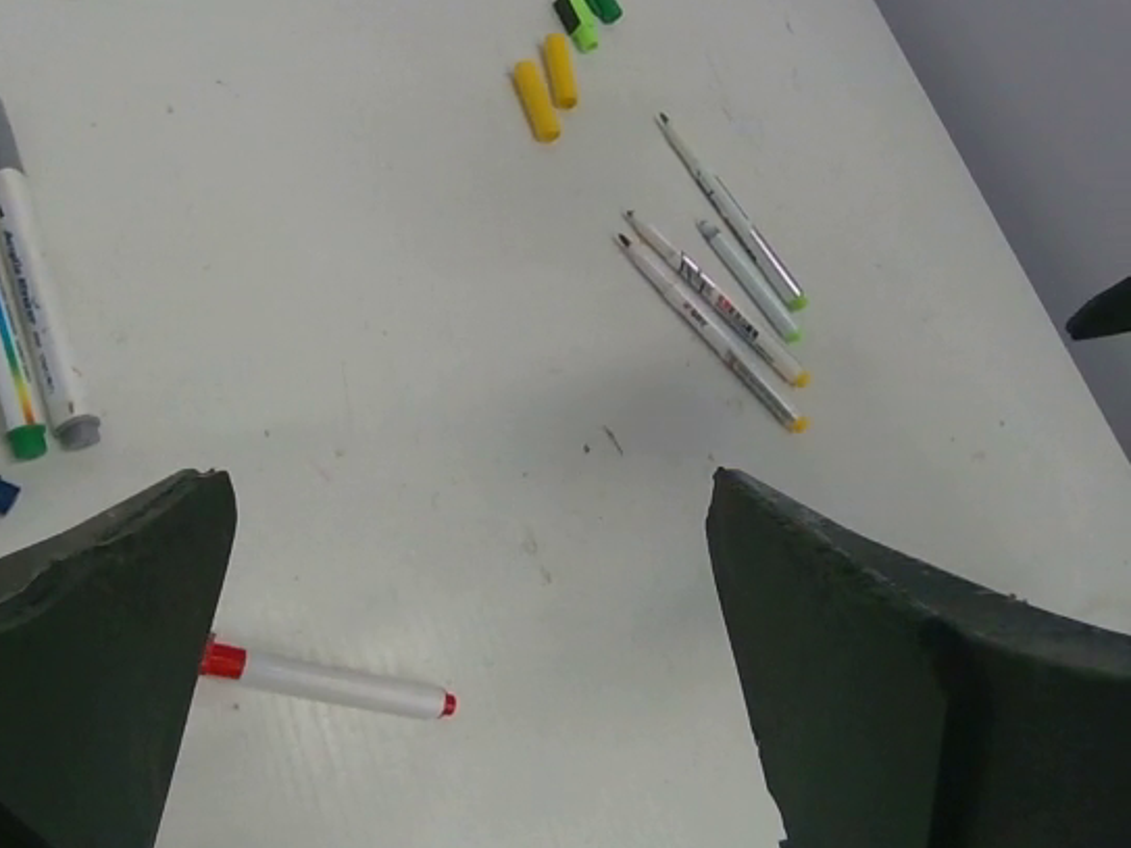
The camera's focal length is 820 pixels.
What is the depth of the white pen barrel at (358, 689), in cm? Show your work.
Real span ≈ 6.7 cm
Edge pixels: (244, 668), (445, 706)
Apparent span = √((445 - 244)² + (706 - 668)²) = 205 px
Depth = focal length × real span / apparent span = 820 × 6.7 / 205 = 26.8 cm
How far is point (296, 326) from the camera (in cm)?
29.7
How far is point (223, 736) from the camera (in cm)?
23.3
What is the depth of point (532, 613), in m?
0.299
